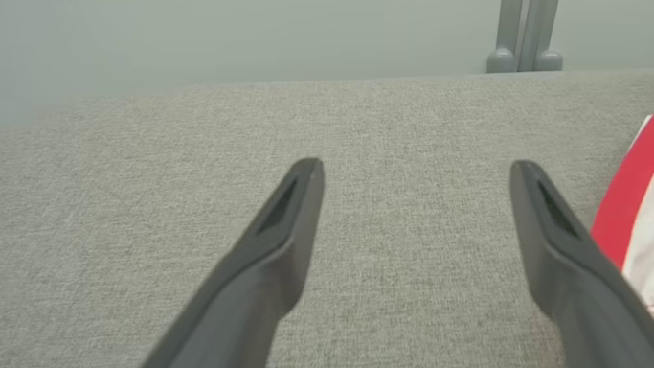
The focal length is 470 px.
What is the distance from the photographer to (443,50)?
652 mm

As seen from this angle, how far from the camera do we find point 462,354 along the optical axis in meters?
0.18

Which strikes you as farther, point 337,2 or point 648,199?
point 337,2

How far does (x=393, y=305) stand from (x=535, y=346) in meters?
0.06

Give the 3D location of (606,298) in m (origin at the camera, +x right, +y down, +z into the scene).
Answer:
(0.043, 0.018, 0.067)

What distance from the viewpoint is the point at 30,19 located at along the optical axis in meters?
0.66

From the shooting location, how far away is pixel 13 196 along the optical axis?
0.952ft

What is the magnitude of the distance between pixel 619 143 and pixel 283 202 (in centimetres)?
24.4

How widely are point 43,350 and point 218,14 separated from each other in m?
0.52

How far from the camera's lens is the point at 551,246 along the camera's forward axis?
77 mm

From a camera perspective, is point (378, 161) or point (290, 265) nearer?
point (290, 265)

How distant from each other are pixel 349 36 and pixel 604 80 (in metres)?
0.39

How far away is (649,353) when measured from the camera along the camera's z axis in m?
0.06

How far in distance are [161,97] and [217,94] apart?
44 mm

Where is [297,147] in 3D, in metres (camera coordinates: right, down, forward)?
(-0.017, -0.023, 0.287)

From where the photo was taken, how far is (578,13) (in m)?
0.59

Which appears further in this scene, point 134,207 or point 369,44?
point 369,44

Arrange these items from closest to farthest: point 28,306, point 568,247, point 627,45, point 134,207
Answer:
1. point 568,247
2. point 28,306
3. point 134,207
4. point 627,45

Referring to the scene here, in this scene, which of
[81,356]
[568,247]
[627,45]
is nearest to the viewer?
[568,247]

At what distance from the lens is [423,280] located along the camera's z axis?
0.20 m

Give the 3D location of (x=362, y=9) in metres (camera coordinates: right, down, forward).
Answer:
(0.048, -0.238, 0.620)

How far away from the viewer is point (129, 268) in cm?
23.2

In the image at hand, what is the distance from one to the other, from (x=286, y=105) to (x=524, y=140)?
165 mm
